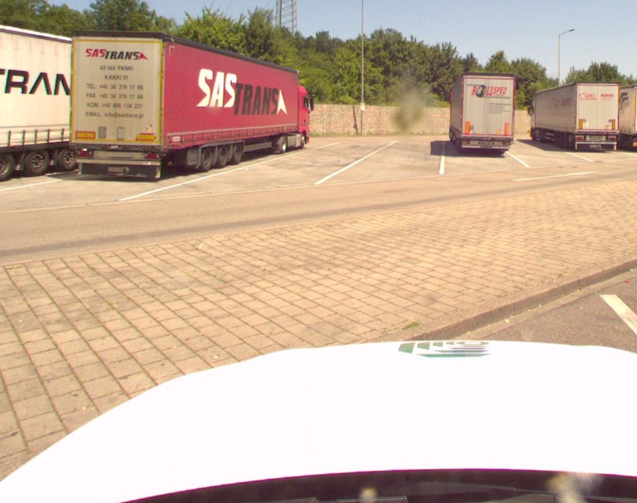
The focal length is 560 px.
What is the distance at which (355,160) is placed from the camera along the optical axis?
23670 mm

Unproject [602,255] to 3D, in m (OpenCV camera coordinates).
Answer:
(3.16, 0.10, 5.90)

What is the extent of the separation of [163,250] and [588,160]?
74.5 feet

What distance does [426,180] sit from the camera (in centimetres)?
1610

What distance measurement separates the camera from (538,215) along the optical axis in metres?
8.49

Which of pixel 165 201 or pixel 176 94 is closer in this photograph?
pixel 165 201

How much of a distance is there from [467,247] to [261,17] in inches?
1717

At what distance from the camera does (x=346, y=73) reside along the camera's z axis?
163 feet

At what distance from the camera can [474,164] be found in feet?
71.9

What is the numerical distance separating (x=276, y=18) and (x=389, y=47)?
13.4m

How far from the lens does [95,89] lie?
16153 mm

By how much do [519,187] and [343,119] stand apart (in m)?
35.3

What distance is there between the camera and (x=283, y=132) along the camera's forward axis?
26.5 meters

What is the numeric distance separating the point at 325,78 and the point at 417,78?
10386 millimetres

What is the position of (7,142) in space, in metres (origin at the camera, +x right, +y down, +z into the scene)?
(-8.02, -3.00, 16.63)

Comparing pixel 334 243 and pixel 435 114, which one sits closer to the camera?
pixel 334 243

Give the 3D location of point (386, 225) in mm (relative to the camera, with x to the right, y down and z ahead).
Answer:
(1001, -348, 8103)

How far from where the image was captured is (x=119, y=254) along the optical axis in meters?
6.86

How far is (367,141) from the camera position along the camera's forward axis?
38.9 m

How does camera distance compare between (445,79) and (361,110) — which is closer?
(361,110)

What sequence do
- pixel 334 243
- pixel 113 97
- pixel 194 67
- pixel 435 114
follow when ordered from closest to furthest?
pixel 334 243, pixel 113 97, pixel 194 67, pixel 435 114

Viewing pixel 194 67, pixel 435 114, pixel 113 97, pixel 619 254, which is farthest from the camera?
pixel 435 114

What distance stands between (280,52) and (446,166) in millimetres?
28316
